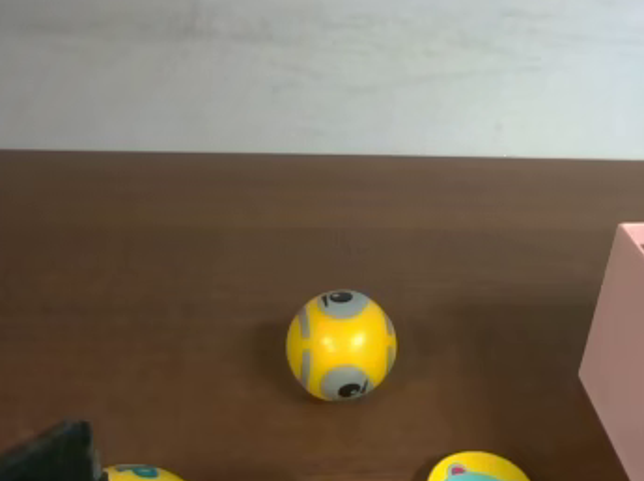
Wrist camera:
Along where the gripper points, the separation between its tips and the lettered ball located at (340, 351) is 17.7 centimetres.
The lateral move that lines the hand up with the lettered ball located at (340, 351) is 2.6 centimetres to the left.
